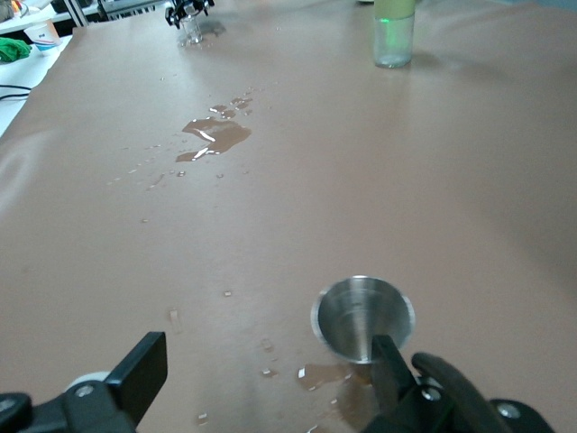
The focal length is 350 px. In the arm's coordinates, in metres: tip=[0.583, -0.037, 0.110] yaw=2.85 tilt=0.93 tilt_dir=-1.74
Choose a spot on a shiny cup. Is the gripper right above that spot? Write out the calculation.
Shiny cup: at (363, 318)
Going straight down, the gripper lands at: (305, 431)
Error right in the image ≈ 0.048 m
Error up in the image ≈ 0.027 m
Image right, in the arm's axes = (cos(yaw), sin(yaw)) = (cos(2.85), sin(2.85)) = (-0.958, 0.287)
Image up, in the arm's axes = (-sin(yaw), cos(yaw)) = (-0.287, -0.958)
Move = error right × image right + error up × image up = 0.048 × (-0.958, 0.287) + 0.027 × (-0.287, -0.958) = (-0.054, -0.012) m
Goal = tip + move = (0.583, -0.037) + (-0.054, -0.012) = (0.529, -0.049) m
Distance to move = √((-0.054)² + (-0.012)²) = 0.055 m
Lined up (within 0.02 m)? 0.055 ≥ 0.02, so no
